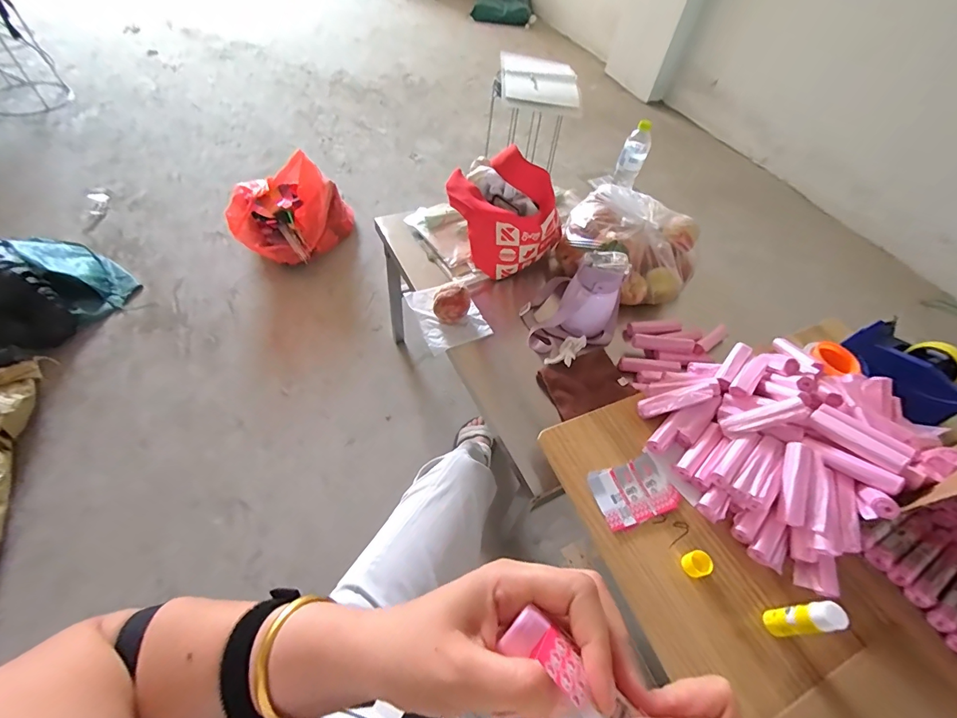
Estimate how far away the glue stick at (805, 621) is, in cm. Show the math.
Endpoints: (762, 623), (847, 614)
True size ≈ 10.6 cm
Apparent size = √((847 − 762)² + (623 − 614)²) = 85 px
Focal length ≈ 420 px
Depth = focal length × true size / apparent size = 420 × 10.6 / 85 = 52.4 cm
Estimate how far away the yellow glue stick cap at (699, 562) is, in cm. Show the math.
Endpoints: (680, 564), (713, 564)
True size ≈ 4.7 cm
Apparent size = 713 − 680 = 33 px
Depth = focal length × true size / apparent size = 420 × 4.7 / 33 = 59.8 cm
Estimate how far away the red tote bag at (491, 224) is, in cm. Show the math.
Endpoints: (489, 160), (530, 265)
True size ≈ 24.6 cm
Apparent size = √((530 − 489)² + (265 − 160)²) = 113 px
Depth = focal length × true size / apparent size = 420 × 24.6 / 113 = 91.4 cm
